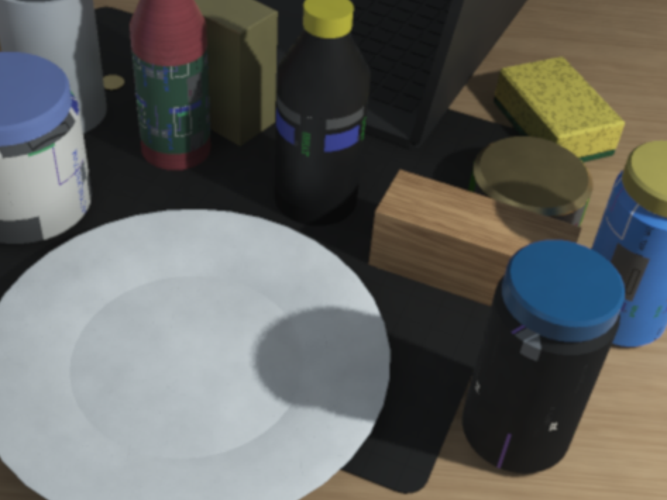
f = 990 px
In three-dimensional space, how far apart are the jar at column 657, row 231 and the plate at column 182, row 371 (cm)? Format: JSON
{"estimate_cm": 28.8}
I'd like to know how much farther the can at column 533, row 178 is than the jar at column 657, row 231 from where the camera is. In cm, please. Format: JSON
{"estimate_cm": 13.3}
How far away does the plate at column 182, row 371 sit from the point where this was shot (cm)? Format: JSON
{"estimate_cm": 59.3}
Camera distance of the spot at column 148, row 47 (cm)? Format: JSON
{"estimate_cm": 65.4}
